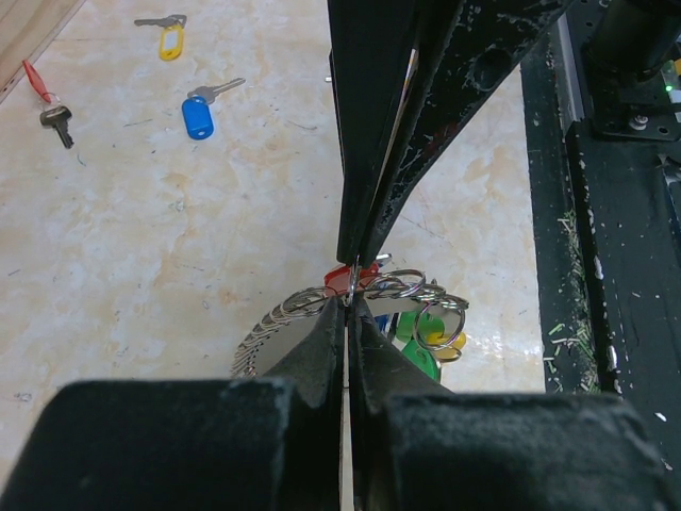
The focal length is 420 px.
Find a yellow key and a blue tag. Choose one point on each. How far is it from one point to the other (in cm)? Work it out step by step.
Yellow key: pixel (173, 34), depth: about 41.2 cm
Blue tag: pixel (195, 109), depth: about 35.5 cm
Offset across the image: about 10.5 cm
Depth offset = 41.2 - 35.5 = 5.7 cm
Straight-line distance = sqrt(offset across the image^2 + depth offset^2) = sqrt(10.5^2 + 5.7^2) = 11.9 cm
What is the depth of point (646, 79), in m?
0.364
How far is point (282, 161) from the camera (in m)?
0.334
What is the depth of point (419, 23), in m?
0.086
